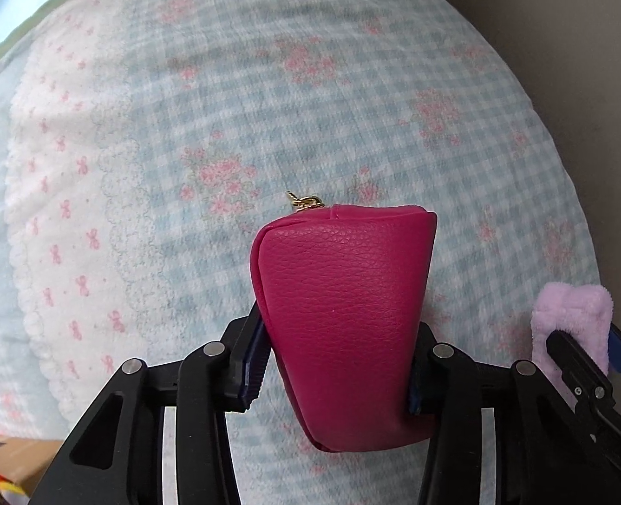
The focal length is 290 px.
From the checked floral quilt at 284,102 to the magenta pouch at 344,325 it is 166 mm.
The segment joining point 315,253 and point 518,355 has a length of 222 mm.
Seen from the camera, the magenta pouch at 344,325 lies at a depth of 81 mm.
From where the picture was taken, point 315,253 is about 84 mm away.
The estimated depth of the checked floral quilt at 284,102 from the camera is 184 mm.
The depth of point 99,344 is 164 mm.
